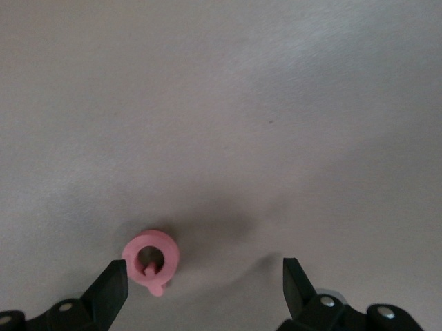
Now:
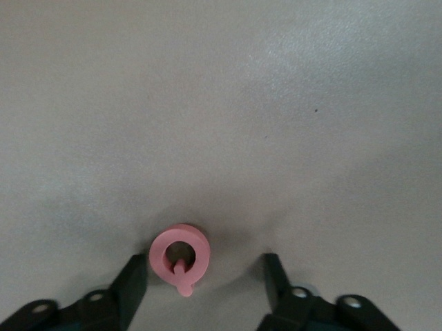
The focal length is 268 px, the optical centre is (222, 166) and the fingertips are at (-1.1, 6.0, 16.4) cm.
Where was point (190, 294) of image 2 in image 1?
[161, 294]
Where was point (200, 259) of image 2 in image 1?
[169, 262]
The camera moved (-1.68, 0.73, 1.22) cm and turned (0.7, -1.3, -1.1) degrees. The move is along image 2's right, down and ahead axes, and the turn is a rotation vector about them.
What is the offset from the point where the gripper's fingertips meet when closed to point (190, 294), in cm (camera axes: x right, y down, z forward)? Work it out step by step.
Match in image 1: (161, 294)
Lens distortion: small
Without the rotation = (161, 294) rotated by (-0.7, 1.3, 1.1) degrees = (165, 296)
Parallax in x = 165 − 190 = -25 px
Pixels from centre = 165 − 222 = -57 px
Depth = (focal length × move right − pixels from centre × move ahead) / parallax = (268 × (-1.68) − (-57) × 1.22) / (-25) = (-450.24 − (-69.54)) / (-25) = -380.7 / (-25) = 15.2 cm
Right of the camera = (x − centre x) × depth / focal length = (190 − 222) × 15.2 / 268 = -1.8 cm
Down from the camera = (y − centre y) × depth / focal length = (294 − 166) × 15.2 / 268 = 7.3 cm
From the fingertips = (right, down, depth) − fingertips = (-1.8, 7.3, 15.2) − (-1.1, 6.0, 16.4) = (-0.7, 1.3, -1.2) cm
Between the fingers? maybe
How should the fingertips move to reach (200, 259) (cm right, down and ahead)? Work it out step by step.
Match in image 1: (169, 262)
Lens distortion: small
Without the rotation = (169, 262) rotated by (-0.7, 1.3, 1.1) degrees = (173, 264)
Parallax in x = 173 − 200 = -27 px
Pixels from centre = 173 − 222 = -49 px
Depth = (focal length × move right − pixels from centre × move ahead) / parallax = (268 × (-1.68) − (-49) × 1.22) / (-27) = (-450.24 − (-59.78)) / (-27) = -390.46 / (-27) = 14.5 cm
Right of the camera = (x − centre x) × depth / focal length = (200 − 222) × 14.5 / 268 = -1.2 cm
Down from the camera = (y − centre y) × depth / focal length = (259 − 166) × 14.5 / 268 = 5.0 cm
From the fingertips = (right, down, depth) − fingertips = (-1.2, 5.0, 14.5) − (-1.1, 6.0, 16.4) = (-0.1, -1.0, -1.9) cm
Between the fingers? maybe
